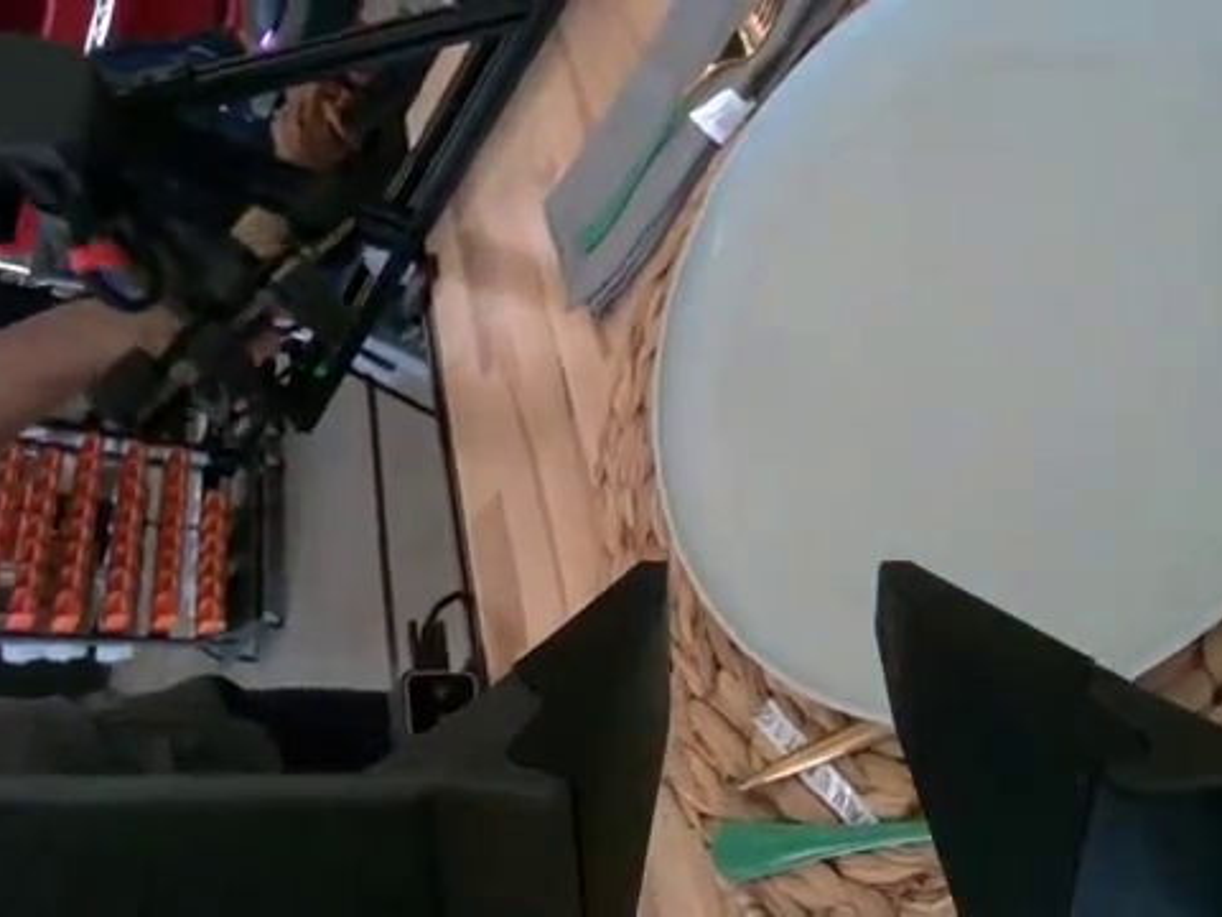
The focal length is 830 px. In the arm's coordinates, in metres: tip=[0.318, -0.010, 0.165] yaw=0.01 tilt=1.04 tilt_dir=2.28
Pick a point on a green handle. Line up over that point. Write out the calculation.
Green handle: pixel (762, 849)
Going straight down, the gripper lands at: (1207, 681)
Offset right in the image ≈ -0.165 m
Offset up in the image ≈ -0.048 m
Image right, in the arm's axes = (cos(yaw), sin(yaw)) = (cos(0.01), sin(0.01)) = (1.000, 0.010)
Image up, in the arm's axes = (-sin(yaw), cos(yaw)) = (-0.010, 1.000)
Move = offset right × image right + offset up × image up = -0.165 × (1.000, 0.010) + (-0.048) × (-0.010, 1.000) = (-0.165, -0.050) m
Target = tip + move = (0.318, -0.010) + (-0.165, -0.050) = (0.153, -0.060) m
Length of the move = √((-0.165)² + (-0.050)²) = 0.172 m
Lined up before moving (within 0.02 m)? 0.172 ≥ 0.02, so no
